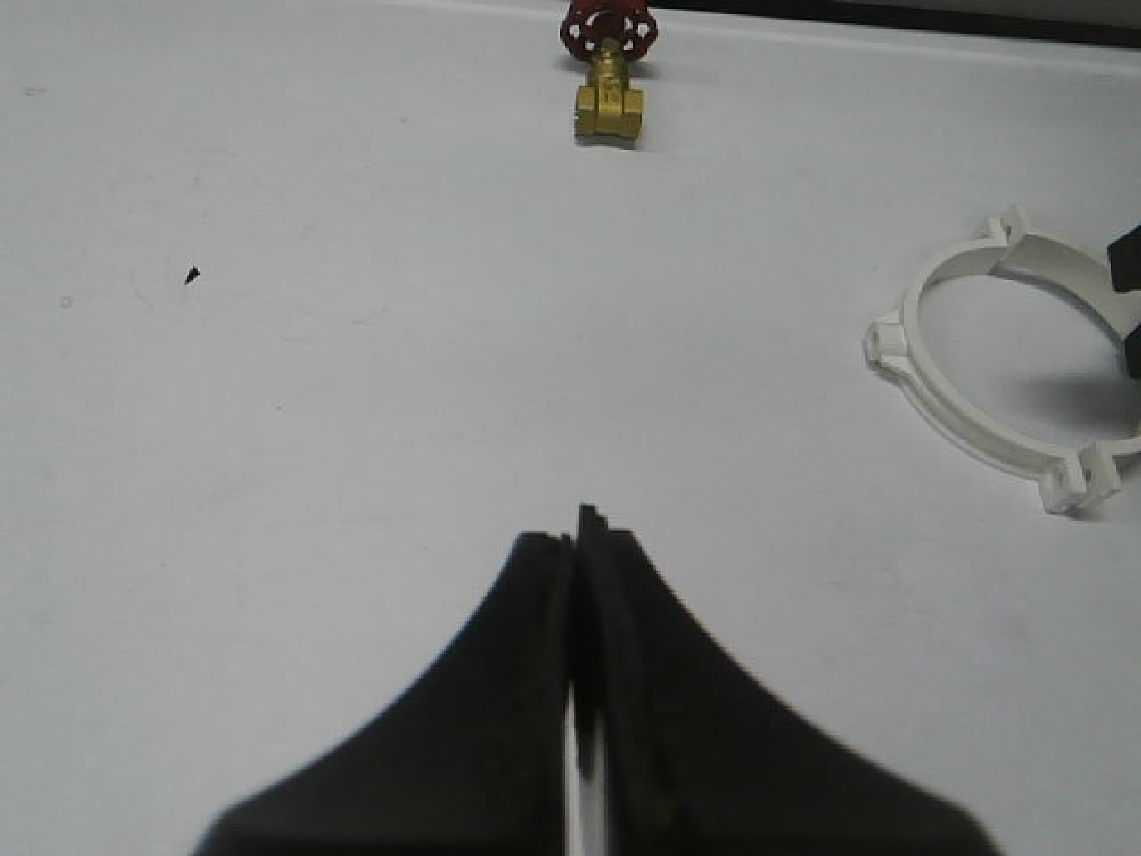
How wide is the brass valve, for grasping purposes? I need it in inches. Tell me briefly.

Roughly 1.2 inches.

